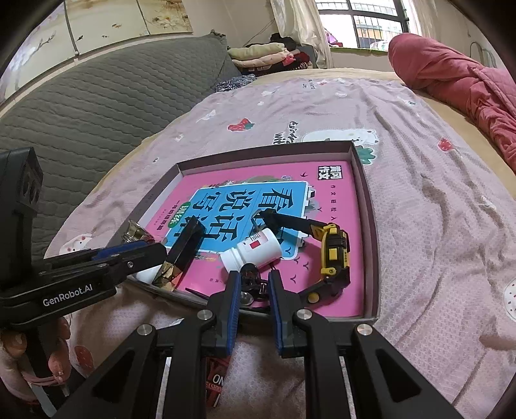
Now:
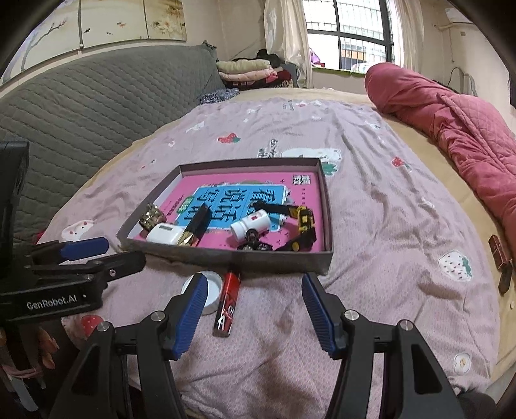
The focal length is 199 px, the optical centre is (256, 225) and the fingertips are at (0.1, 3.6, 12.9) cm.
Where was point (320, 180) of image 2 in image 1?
[355, 171]
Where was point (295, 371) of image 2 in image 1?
out of view
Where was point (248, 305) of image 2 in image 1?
[242, 375]
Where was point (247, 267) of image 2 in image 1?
[243, 321]
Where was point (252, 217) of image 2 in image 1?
[252, 243]
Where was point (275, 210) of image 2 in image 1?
[292, 225]
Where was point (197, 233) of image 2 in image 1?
[180, 263]
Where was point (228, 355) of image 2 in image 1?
out of view
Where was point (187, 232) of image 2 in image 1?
[166, 264]
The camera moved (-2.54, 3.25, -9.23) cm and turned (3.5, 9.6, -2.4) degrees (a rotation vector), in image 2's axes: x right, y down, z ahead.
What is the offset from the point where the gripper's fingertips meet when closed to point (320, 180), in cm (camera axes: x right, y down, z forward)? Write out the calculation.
Match in image 1: (355, 171)
Lens distortion: too large to triangulate
Depth: about 33.0 cm
Right of the camera: about 11.2 cm
Down from the camera: about -8.0 cm
From the fingertips = (right, down, depth) - fingertips = (11.2, -8.0, 33.0) - (0.1, 3.6, 12.9) = (11.1, -11.6, 20.1) cm
Between the fingers? no
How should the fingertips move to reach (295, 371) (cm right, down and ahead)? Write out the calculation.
Match in image 1: out of view, so can't triangulate
Depth: about 13.9 cm
Right of the camera: about 3.5 cm
Down from the camera: about 12.9 cm
From the fingertips = (right, down, depth) - fingertips = (3.5, 12.9, 13.9) - (0.1, 3.6, 12.9) = (3.4, 9.3, 1.0) cm
Between the fingers? no
